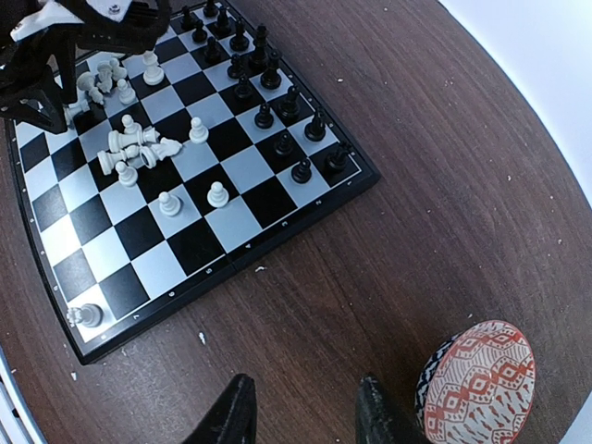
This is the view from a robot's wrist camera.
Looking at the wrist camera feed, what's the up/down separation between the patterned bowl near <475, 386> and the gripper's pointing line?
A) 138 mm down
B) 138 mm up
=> A
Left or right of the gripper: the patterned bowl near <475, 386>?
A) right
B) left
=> A
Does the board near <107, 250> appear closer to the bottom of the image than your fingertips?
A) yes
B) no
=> B
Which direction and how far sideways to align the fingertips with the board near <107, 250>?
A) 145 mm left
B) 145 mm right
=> A
